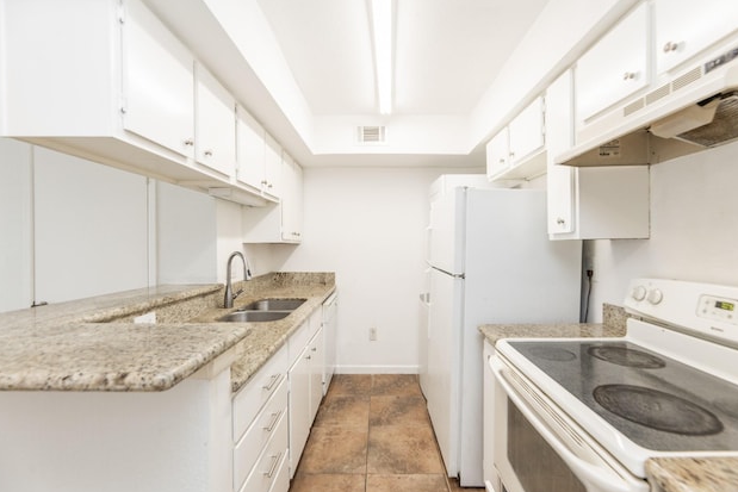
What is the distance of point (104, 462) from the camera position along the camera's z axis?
0.70m

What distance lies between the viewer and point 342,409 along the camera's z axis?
2.50 m

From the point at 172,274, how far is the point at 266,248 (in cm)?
123

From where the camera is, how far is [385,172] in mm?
3264

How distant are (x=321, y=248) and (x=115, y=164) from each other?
6.85ft

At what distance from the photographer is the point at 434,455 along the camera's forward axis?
1.95m

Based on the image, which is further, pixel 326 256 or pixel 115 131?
pixel 326 256

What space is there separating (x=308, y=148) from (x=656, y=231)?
7.78 feet

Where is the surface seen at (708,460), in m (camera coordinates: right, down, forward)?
(0.68, 0.43, 0.60)

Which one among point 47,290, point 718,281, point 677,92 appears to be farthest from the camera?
point 47,290

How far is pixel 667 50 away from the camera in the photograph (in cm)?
94

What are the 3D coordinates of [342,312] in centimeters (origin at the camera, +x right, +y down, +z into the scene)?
(-29, 73, 328)

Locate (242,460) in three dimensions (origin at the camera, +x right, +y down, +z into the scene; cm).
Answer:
(-43, 73, 102)

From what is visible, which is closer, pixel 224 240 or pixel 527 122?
pixel 527 122

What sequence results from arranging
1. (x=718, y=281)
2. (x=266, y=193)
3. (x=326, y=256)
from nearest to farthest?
(x=718, y=281) → (x=266, y=193) → (x=326, y=256)

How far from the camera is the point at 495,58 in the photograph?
1980 millimetres

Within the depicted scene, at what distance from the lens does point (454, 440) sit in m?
1.73

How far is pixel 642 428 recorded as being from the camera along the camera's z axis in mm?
721

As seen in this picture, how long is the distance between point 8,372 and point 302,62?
2119 mm

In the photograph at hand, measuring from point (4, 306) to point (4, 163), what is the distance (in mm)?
586

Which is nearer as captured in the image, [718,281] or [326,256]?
[718,281]

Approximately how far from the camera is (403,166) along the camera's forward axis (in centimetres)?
321

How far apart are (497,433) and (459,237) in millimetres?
961
